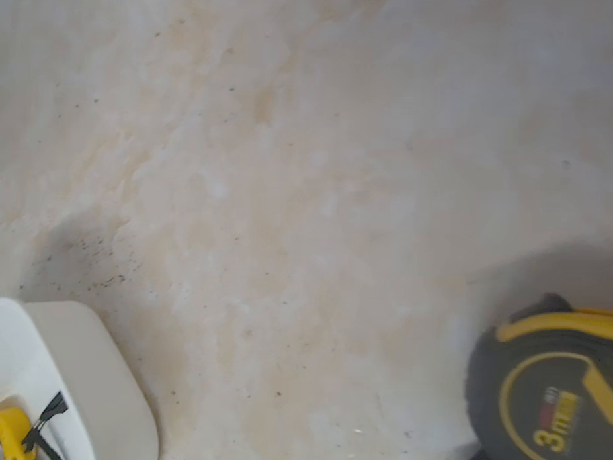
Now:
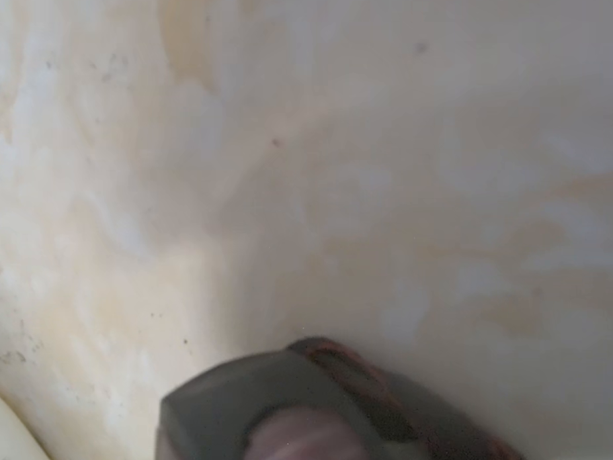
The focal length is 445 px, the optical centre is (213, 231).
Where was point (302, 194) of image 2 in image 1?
[296, 162]
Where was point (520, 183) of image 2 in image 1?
[359, 154]
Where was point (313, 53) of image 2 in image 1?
[304, 115]
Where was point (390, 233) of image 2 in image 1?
[324, 174]
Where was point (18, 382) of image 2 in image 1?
[112, 298]
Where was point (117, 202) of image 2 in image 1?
[216, 173]
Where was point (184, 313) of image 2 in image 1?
[238, 223]
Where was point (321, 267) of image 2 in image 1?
[300, 190]
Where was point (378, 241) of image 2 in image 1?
[320, 177]
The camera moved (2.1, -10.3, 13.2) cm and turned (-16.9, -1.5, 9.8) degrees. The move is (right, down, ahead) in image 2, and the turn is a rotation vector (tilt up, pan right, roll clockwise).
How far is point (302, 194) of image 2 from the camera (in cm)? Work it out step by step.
Same point in image 1: (296, 162)
Lens distortion: small
Without the rotation = (296, 162) rotated by (16.9, 1.5, -9.8) degrees = (291, 0)
Parallax in y = 0 - 194 = -194 px
Pixels from centre = 0 - 231 = -231 px
Depth = (focal length * move down - pixels from centre * move ahead) / parallax = (445 * (-10.3) - (-231) * 13.2) / (-194) = (-4583.5 - (-3049.2)) / (-194) = -1534.3 / (-194) = 7.9 cm
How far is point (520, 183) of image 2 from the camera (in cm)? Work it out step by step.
Same point in image 1: (359, 154)
Lens distortion: small
Without the rotation = (359, 154) rotated by (16.9, 1.5, -9.8) degrees = (360, -23)
Parallax in y = -23 - 183 = -206 px
Pixels from centre = -23 - 231 = -254 px
Depth = (focal length * move down - pixels from centre * move ahead) / parallax = (445 * (-10.3) - (-254) * 13.2) / (-206) = (-4583.5 - (-3352.8)) / (-206) = -1230.7 / (-206) = 6.0 cm
